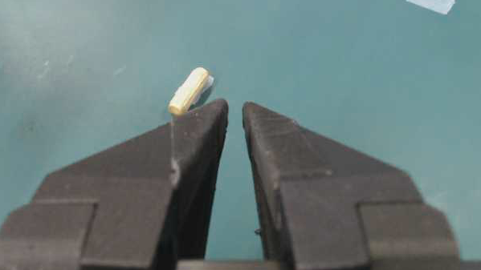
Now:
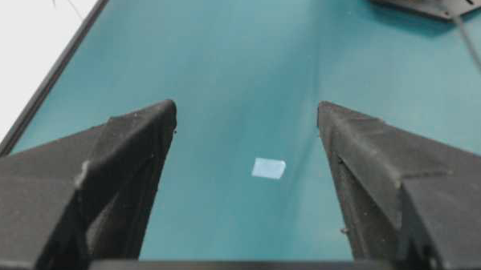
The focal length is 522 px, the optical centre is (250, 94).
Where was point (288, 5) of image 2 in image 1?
out of view
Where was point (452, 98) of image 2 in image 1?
out of view
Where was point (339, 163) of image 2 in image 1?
on the gripper
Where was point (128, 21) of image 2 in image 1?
out of view
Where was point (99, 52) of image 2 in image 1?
out of view
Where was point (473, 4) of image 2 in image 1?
out of view
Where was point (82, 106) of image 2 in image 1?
out of view
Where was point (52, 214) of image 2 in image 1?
on the gripper
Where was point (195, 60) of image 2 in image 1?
out of view
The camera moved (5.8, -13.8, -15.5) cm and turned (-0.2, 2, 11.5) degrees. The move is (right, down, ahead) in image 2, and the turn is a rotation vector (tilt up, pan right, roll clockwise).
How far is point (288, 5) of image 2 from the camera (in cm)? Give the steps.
Match in image 1: out of view, so can't triangulate
Depth: about 57.9 cm
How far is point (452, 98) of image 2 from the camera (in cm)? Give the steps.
Match in image 1: out of view, so can't triangulate
Depth: about 52.9 cm
